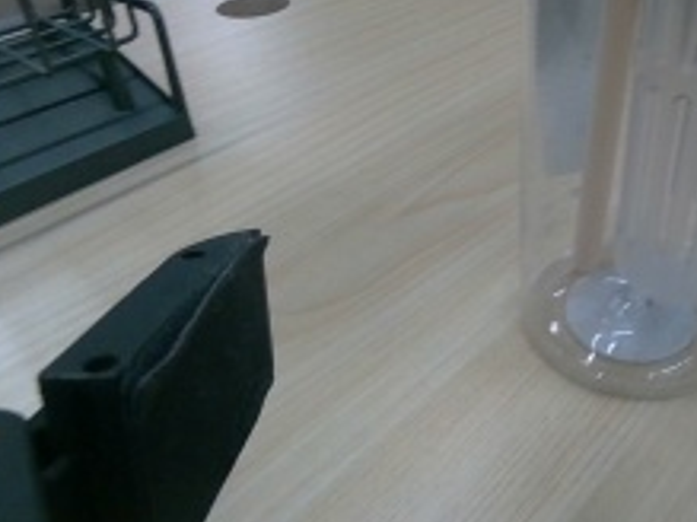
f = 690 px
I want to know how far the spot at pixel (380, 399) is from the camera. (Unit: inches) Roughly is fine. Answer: 8 inches.
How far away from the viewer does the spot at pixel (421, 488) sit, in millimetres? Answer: 176 millimetres.
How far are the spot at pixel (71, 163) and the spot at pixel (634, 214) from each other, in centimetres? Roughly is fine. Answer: 23 centimetres.
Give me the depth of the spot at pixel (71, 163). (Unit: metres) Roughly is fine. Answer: 0.31 metres.
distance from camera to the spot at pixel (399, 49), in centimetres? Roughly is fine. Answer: 40 centimetres.
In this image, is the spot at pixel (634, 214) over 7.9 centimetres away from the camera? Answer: Yes.
